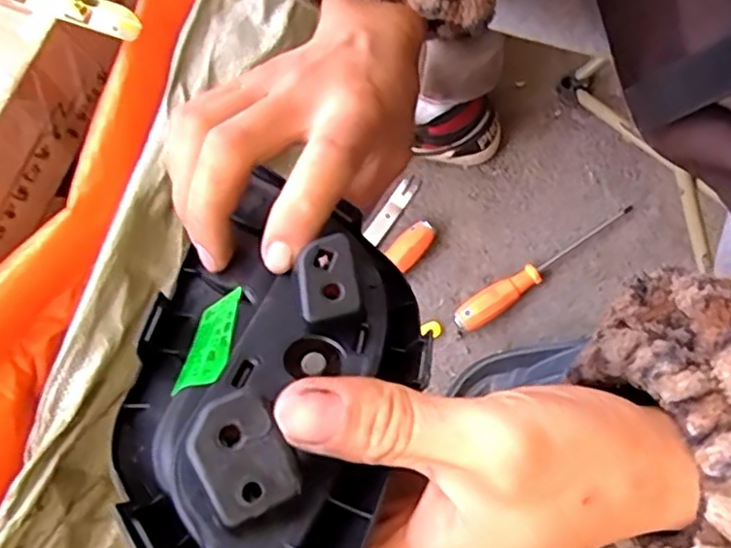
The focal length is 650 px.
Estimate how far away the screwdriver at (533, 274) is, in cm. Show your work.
Edges: (455, 327), (632, 208)
Actual span across the line of sight ≈ 25.5 cm
Apparent span = √((632 − 455)² + (327 − 208)²) = 213 px
Depth = focal length × actual span / apparent span = 650 × 25.5 / 213 = 77.8 cm
